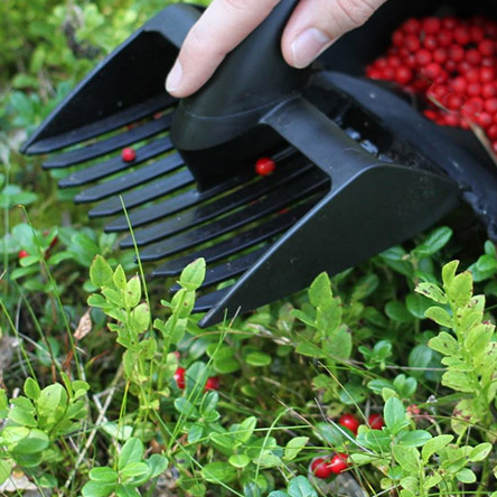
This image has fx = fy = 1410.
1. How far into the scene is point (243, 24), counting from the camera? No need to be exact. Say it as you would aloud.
five hundred forty-four millimetres
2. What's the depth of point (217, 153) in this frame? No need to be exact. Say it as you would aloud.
five hundred sixty-nine millimetres
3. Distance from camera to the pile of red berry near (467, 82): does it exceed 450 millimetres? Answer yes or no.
yes
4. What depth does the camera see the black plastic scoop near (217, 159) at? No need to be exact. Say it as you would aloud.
five hundred seventy-two millimetres
